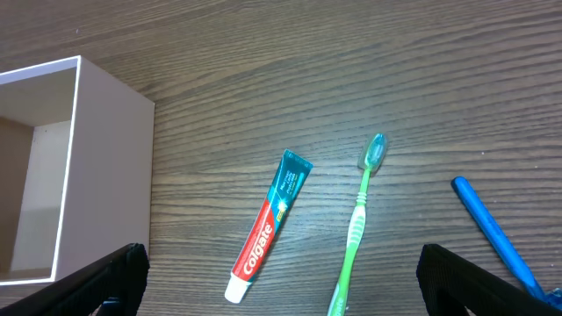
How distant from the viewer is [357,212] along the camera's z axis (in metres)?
0.25

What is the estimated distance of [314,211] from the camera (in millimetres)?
271

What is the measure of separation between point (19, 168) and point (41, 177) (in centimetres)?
2.8

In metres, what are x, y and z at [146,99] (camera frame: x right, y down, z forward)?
(-0.154, -0.067, 0.330)

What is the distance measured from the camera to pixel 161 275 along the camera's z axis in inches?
11.41

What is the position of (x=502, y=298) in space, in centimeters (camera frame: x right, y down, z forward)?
(4.7, 3.0, 5.9)

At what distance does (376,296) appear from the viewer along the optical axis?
24.2 cm

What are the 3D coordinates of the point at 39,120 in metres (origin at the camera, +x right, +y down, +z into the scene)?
(-0.304, -0.046, 0.358)

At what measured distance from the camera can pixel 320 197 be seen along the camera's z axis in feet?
0.90

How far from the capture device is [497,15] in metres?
0.28

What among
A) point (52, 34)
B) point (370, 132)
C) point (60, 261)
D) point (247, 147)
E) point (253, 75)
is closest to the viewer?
point (60, 261)

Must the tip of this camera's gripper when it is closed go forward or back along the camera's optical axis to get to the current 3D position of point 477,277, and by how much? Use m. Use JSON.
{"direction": "back", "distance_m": 0.027}

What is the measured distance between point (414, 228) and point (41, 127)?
46.0cm

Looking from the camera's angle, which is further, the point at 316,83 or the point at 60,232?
the point at 316,83

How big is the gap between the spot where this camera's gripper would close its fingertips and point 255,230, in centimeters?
16.8

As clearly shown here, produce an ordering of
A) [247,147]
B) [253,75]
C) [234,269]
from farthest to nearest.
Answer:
[253,75]
[247,147]
[234,269]

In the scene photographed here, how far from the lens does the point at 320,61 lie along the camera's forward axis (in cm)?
30.9

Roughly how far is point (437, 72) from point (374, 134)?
8.8 centimetres

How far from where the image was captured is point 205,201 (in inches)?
11.76

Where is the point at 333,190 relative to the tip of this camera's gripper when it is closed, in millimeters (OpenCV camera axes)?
(52, -2, 177)

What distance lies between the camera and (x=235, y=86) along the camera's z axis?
0.33 metres

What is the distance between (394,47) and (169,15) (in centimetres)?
28.7

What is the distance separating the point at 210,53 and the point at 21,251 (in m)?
0.33

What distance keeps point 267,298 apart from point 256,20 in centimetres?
30.5

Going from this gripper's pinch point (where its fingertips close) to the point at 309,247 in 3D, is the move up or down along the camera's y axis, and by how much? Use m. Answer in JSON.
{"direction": "down", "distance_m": 0.050}

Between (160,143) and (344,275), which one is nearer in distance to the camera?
(344,275)

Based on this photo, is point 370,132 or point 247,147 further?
point 247,147
